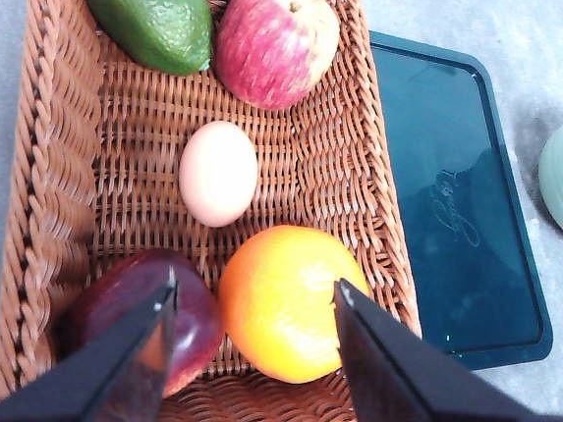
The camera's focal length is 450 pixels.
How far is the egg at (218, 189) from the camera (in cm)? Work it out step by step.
Actual span ≈ 5.9 cm
Edges: (218, 121), (218, 226)
Span in the image = 226 - 121 = 105 px
Depth = focal length * actual span / span in the image = 450 * 5.9 / 105 = 25.3 cm
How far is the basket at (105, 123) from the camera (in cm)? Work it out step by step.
Actual span ≈ 20.4 cm
Edges: (12, 176), (381, 116)
Span in the image = sqrt((381 - 12)^2 + (176 - 116)^2) = 374 px
Depth = focal length * actual span / span in the image = 450 * 20.4 / 374 = 24.5 cm
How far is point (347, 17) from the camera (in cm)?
30.2
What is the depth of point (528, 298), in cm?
36.9
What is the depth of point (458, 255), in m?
0.35
